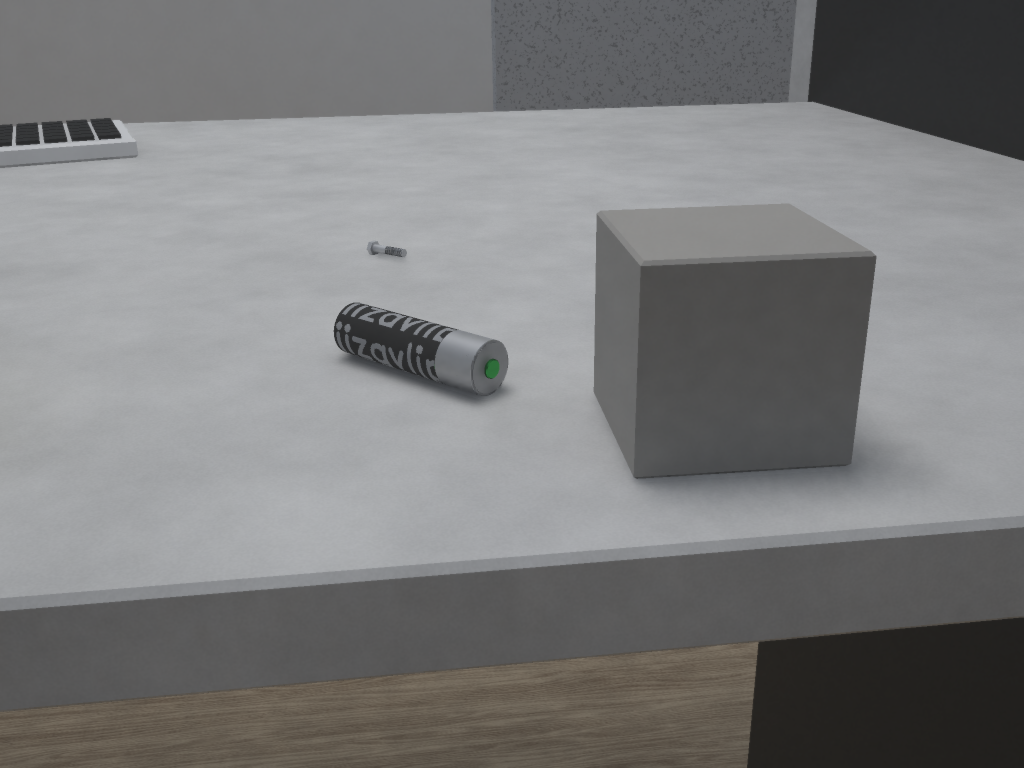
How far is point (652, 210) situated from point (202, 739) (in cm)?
147.2

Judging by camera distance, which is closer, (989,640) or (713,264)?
(713,264)

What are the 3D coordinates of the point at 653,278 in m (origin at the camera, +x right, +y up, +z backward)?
(0.034, 0.026, -0.246)

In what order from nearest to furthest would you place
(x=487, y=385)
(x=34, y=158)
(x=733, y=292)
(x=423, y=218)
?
1. (x=733, y=292)
2. (x=487, y=385)
3. (x=423, y=218)
4. (x=34, y=158)

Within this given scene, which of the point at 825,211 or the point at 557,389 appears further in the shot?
the point at 825,211

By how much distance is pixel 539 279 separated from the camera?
0.444 metres

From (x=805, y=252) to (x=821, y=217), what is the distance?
31.8 cm

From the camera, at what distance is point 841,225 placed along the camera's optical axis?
530 mm

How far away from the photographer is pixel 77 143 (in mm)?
750

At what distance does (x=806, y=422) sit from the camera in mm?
265

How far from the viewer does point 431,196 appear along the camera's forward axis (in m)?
0.616

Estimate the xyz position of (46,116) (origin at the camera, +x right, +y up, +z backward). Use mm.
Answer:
(-1592, 915, -3460)

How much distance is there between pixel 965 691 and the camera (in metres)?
0.813

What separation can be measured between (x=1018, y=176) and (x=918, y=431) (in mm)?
435

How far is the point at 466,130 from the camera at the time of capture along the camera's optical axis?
878 mm

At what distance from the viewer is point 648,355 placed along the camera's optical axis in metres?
0.253

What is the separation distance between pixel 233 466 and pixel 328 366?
77 millimetres

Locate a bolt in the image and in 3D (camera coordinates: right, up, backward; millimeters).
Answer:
[387,250], at (-59, 63, -481)
